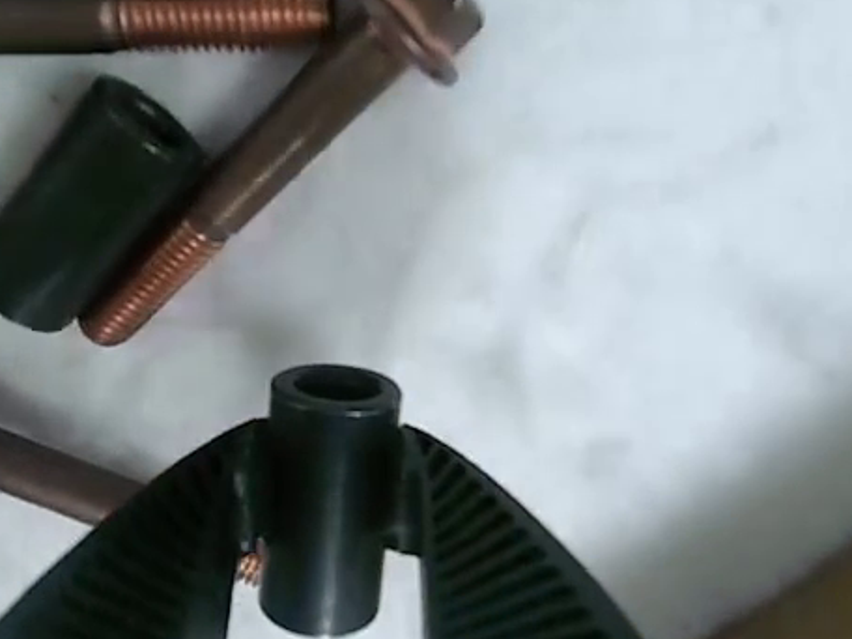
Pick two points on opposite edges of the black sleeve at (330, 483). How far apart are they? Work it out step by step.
Physical size ≈ 4.0 cm
Endpoints: (330, 365), (330, 636)
Apparent size = 636 - 365 = 271 px
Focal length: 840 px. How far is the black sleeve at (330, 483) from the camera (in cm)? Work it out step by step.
Distance = focal length * physical size / apparent size = 840 * 4.0 / 271 = 12.4 cm
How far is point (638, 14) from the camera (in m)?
0.120
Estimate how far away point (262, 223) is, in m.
0.134
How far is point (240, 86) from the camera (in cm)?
12.5
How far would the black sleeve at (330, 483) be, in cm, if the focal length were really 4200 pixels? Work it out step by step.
Distance = focal length * physical size / apparent size = 4200 * 4.0 / 271 = 62.0 cm
